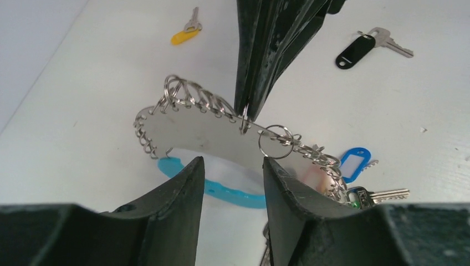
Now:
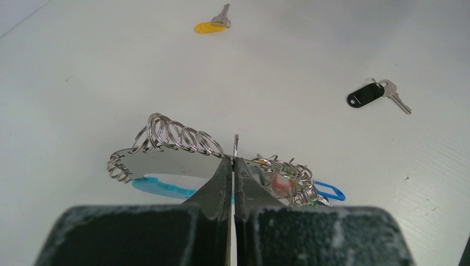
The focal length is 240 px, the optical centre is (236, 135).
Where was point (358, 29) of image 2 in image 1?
out of view
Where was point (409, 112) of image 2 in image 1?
[411, 55]
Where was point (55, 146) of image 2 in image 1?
[74, 188]
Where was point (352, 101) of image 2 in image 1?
[342, 63]
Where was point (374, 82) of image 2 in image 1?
[361, 35]
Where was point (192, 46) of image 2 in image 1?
[170, 59]
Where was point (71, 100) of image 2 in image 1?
[80, 142]
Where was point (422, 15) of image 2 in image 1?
out of view
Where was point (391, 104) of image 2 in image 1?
[387, 52]
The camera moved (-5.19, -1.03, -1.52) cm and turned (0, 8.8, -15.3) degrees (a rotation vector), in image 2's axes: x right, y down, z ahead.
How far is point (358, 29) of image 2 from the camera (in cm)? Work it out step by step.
Match in image 1: out of view, so can't triangulate
Depth ≈ 34.2 cm
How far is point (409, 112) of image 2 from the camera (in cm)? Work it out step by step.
Match in image 1: (411, 55)
Lens distortion: small
Corrected for the turn = (411, 55) rotated by (0, -8.8, 15.3) degrees = (373, 102)
Disparity in x = 373 - 409 = -36 px
Pixels from centre = 373 - 236 = 137 px
Depth = (focal length · move right - pixels from centre · move ahead) / disparity = (240 · (-5.19) - 137 · (-1.52)) / (-36) = (-1245.6 - (-208.24)) / (-36) = -1037.36 / (-36) = 28.8 cm
